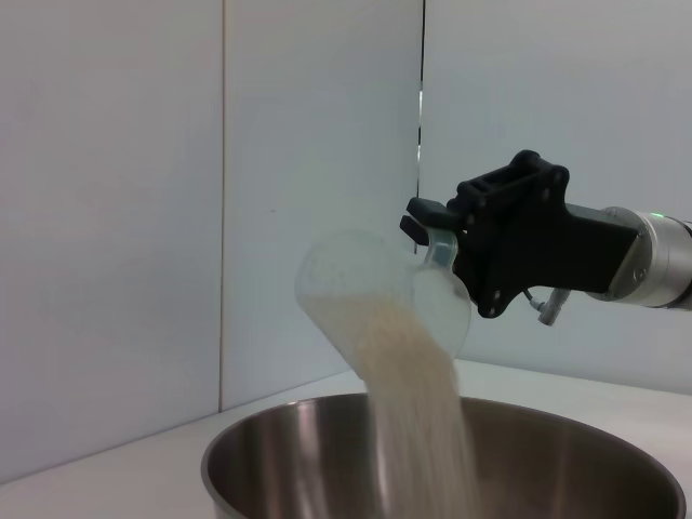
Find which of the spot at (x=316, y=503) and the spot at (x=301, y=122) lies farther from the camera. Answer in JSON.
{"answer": "spot at (x=301, y=122)"}

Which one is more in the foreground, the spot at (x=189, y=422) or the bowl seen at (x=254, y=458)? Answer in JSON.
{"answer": "bowl seen at (x=254, y=458)"}

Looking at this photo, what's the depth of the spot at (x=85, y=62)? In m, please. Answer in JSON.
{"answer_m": 0.519}

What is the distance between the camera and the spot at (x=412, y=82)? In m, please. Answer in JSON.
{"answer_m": 0.941}

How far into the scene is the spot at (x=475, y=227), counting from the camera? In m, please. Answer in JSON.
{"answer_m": 0.375}

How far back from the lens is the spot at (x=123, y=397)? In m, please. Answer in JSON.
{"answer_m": 0.571}

